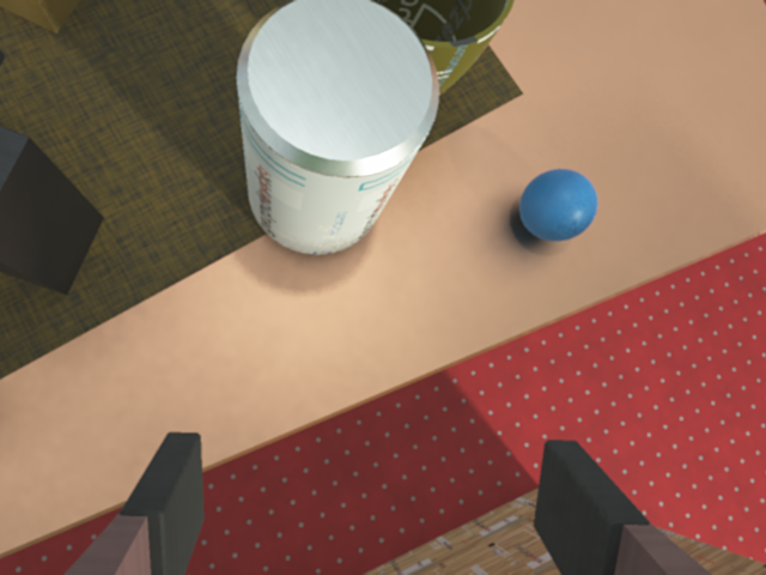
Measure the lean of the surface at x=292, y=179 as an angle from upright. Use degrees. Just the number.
0

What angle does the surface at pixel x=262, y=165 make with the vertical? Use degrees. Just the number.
0

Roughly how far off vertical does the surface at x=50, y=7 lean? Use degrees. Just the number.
0

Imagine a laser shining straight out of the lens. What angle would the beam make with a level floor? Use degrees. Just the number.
73

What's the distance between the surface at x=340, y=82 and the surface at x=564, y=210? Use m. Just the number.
0.148

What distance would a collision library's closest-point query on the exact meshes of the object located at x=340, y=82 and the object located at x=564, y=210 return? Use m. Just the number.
0.077

